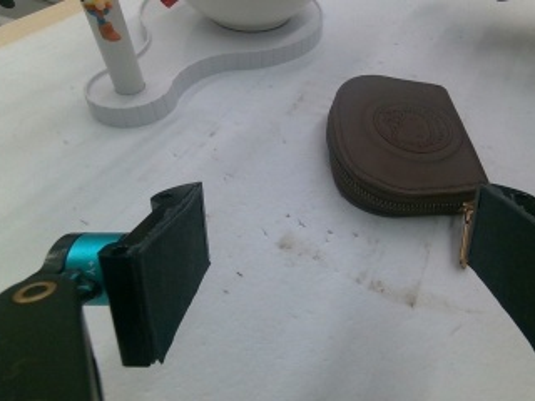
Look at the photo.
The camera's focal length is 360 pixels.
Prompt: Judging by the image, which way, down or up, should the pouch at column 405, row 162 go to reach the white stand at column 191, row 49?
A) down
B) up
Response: B)

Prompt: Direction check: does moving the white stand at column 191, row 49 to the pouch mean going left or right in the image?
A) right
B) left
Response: A)

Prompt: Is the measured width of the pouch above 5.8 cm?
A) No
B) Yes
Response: B)

